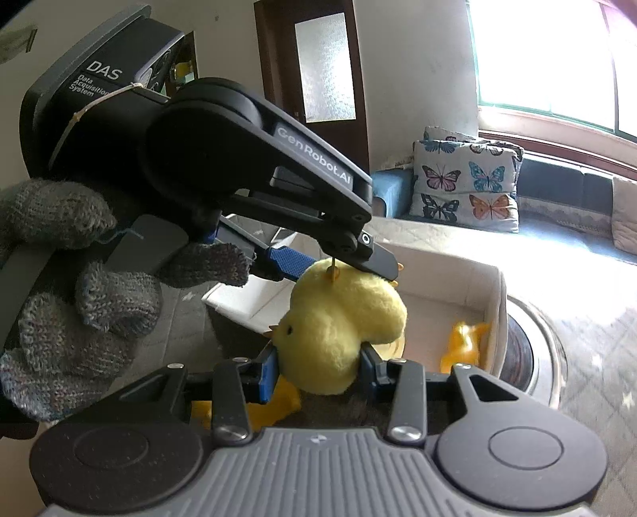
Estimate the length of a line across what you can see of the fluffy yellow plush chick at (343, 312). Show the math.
Physical size ≈ 6.4 cm
Edge pixels: (281, 373), (380, 277)
Apparent size = √((380 - 281)² + (373 - 277)²) = 138 px
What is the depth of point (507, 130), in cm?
180.6
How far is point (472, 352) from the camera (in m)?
0.233
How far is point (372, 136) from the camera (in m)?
1.898
